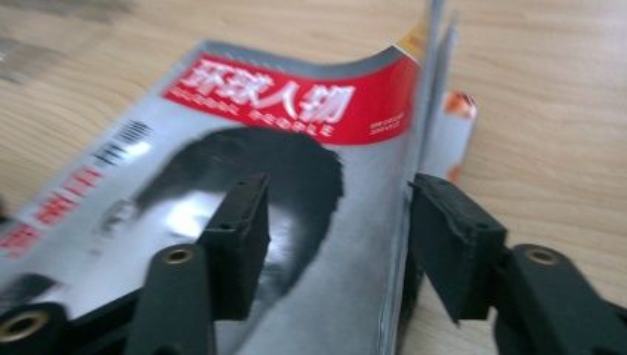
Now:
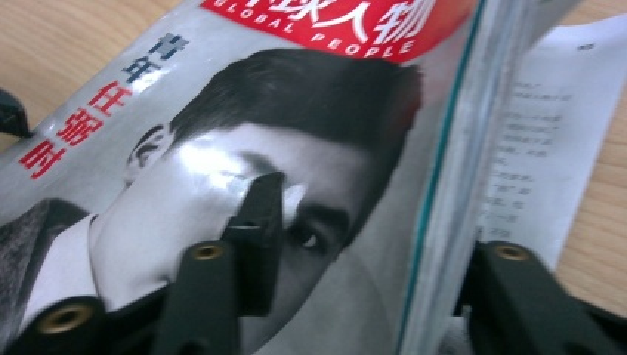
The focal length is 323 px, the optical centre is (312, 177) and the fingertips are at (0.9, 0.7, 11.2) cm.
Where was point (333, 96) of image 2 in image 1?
[270, 165]
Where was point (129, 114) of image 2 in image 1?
[98, 193]
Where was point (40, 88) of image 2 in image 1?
[21, 177]
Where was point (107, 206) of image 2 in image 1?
[76, 275]
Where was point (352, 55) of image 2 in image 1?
[285, 129]
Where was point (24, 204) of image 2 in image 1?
[2, 281]
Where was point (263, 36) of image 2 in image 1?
[213, 117]
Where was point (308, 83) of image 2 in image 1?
[248, 153]
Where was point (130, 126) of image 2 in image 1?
[99, 203]
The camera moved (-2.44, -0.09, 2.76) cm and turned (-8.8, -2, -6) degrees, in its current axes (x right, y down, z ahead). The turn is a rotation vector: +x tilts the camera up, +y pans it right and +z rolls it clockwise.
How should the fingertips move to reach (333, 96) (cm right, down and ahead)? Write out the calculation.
Same point in image 1: (270, 165)
Lens distortion: small
Without the rotation = (270, 165) rotated by (8.8, 2, 6) degrees = (285, 111)
Parallax in x = 285 - 333 = -48 px
Pixels from centre = 285 - 312 = -27 px
Depth = (focal length * move right - pixels from centre * move ahead) / parallax = (323 * (-2.44) - (-27) * 2.76) / (-48) = (-788.12 - (-74.52)) / (-48) = -713.6 / (-48) = 14.9 cm
Right of the camera = (x - centre x) * depth / focal length = (333 - 312) * 14.9 / 323 = 1.0 cm
Down from the camera = (y - centre y) * depth / focal length = (96 - 177) * 14.9 / 323 = -3.7 cm
From the fingertips = (right, down, depth) - fingertips = (1.0, -3.7, 14.9) - (0.9, 0.7, 11.2) = (0.1, -4.4, 3.7) cm
Between the fingers? no
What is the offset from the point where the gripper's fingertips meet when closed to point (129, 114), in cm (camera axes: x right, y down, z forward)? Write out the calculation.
Same point in image 1: (98, 193)
Lens distortion: small, but the point shifts too little to triangulate reliably
Depth by eye ≈ 14.8 cm
Right of the camera = (x - centre x) * depth / focal length = (129 - 312) * 14.8 / 323 = -8.4 cm
Down from the camera = (y - centre y) * depth / focal length = (114 - 177) * 14.8 / 323 = -2.9 cm
From the fingertips = (right, down, depth) - fingertips = (-8.4, -2.9, 14.8) - (0.9, 0.7, 11.2) = (-9.3, -3.6, 3.6) cm
Between the fingers? no
